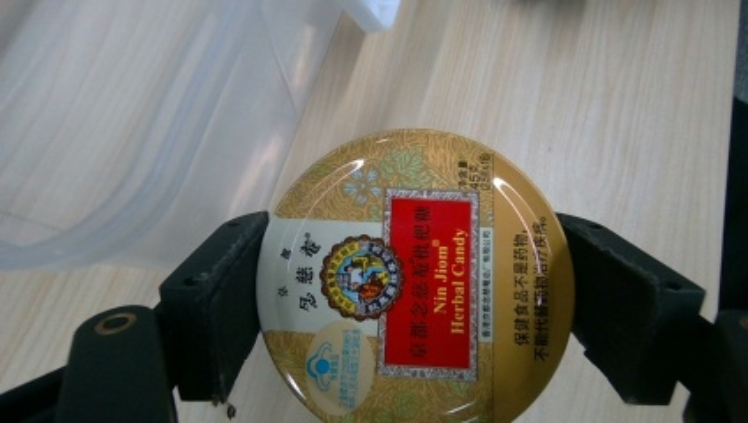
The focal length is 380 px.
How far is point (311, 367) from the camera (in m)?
0.080
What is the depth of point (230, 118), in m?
0.208
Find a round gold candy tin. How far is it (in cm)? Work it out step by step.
Location: (417, 277)
Edge pixels: (258, 275), (572, 275)
Span in the image = 572 - 258 = 314 px
Actual span ≈ 6.7 cm
Depth = focal length * actual span / span in the image = 380 * 6.7 / 314 = 8.1 cm
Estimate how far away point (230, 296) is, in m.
0.073
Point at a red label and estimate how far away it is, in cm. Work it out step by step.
Location: (427, 339)
Edge pixels: (427, 365), (431, 199)
Span in the image = sqrt((431 - 427)^2 + (365 - 199)^2) = 166 px
Actual span ≈ 3.4 cm
Depth = focal length * actual span / span in the image = 380 * 3.4 / 166 = 7.8 cm
